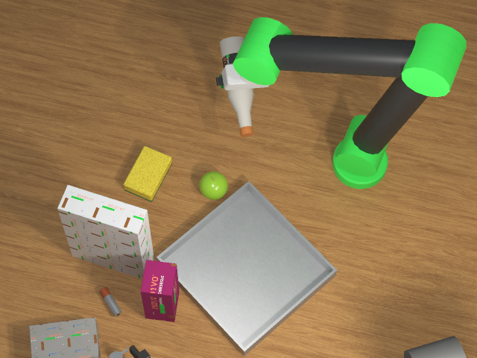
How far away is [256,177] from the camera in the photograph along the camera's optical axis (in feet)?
9.679

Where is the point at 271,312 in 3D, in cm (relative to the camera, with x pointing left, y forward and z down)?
(-7.6, 280.9, 30.6)

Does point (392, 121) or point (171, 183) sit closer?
point (392, 121)

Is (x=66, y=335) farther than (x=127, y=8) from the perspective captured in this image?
No

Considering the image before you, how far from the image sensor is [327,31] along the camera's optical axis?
10.233ft

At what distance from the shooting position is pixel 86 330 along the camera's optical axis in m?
2.731

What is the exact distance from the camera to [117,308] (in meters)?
2.791

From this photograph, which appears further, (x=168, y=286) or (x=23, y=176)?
(x=23, y=176)

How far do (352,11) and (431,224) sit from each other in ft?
1.995

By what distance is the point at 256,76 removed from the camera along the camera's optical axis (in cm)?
263.0

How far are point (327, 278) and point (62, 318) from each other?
610 millimetres

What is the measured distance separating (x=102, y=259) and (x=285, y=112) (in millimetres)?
591

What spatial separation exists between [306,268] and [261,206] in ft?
0.614

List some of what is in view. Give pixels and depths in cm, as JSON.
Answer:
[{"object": "box", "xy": [160, 290], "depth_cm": 263.3}, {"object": "tray", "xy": [247, 267], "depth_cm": 285.3}]

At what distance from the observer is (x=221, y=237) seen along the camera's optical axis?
2883 mm

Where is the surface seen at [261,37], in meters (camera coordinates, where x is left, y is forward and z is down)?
(-0.049, 2.593, -0.298)

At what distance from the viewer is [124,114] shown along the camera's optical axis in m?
3.016

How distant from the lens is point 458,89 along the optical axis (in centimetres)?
305.5
